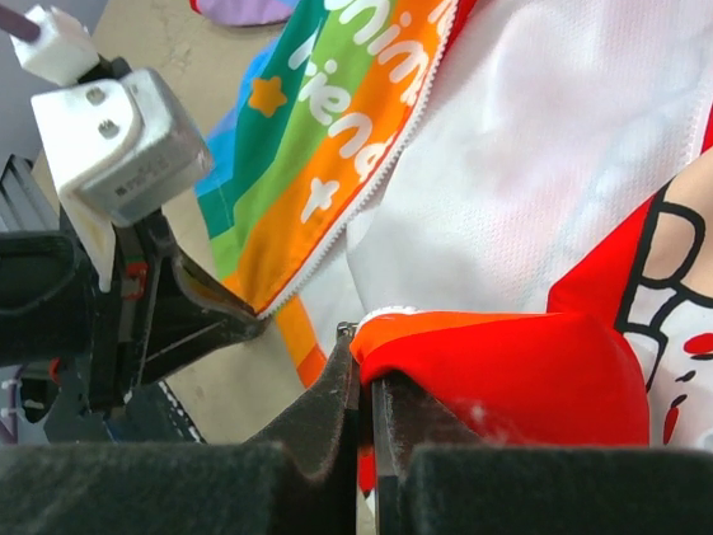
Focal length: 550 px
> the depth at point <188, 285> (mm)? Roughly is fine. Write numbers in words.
two hundred sixty-one millimetres
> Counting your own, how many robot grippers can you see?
Two
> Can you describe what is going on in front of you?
My dark gripper at the bottom is at a folded red and orange part of a brightly printed cloth with a white underside. Another gripper, with black jaws and a white and grey housing, reaches in from the left to the edge of a striped section with white lettering. Part of a cartoon-like print with thick black outlines shows on the right.
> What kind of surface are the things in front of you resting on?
They are on a plain beige surface that looks like a tabletop.
